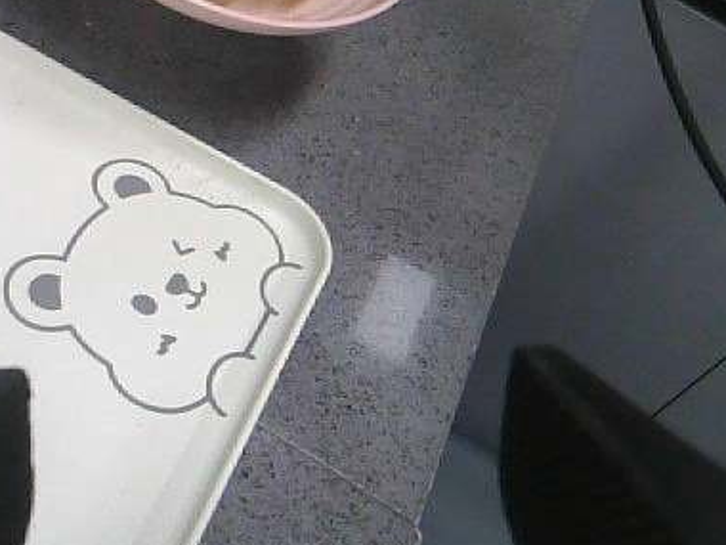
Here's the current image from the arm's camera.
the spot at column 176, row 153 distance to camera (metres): 0.41
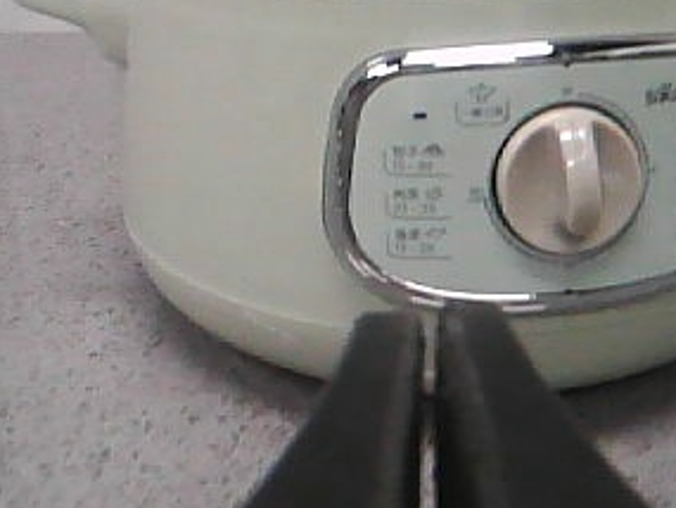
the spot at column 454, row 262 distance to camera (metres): 0.31
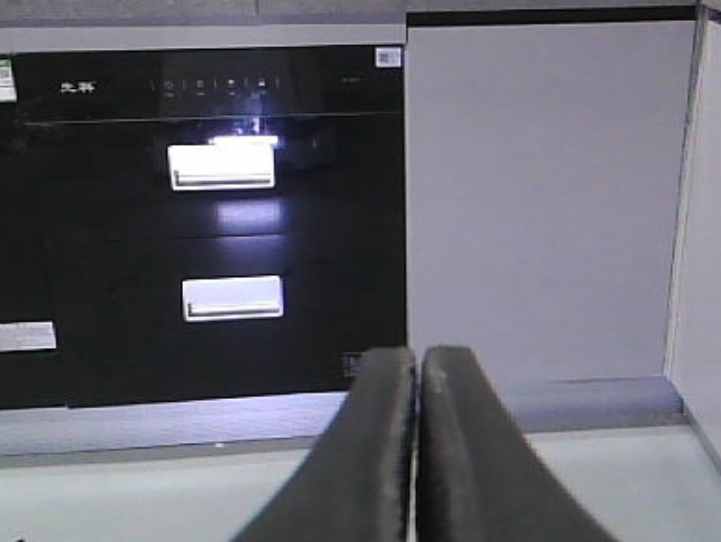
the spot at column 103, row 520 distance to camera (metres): 1.57
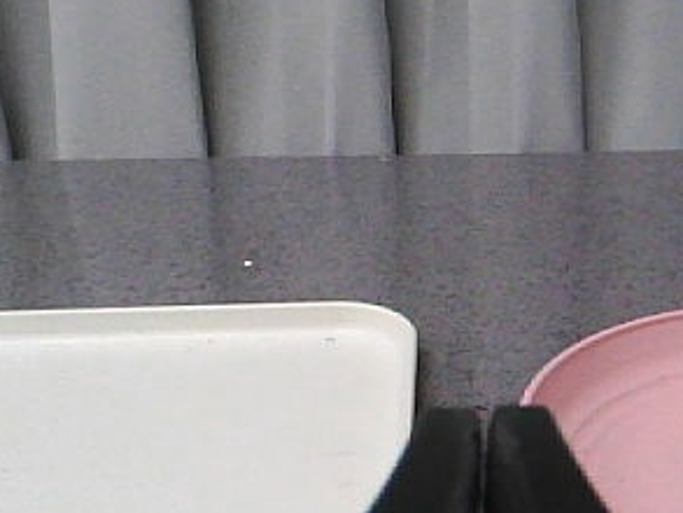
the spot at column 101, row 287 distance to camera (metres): 0.57
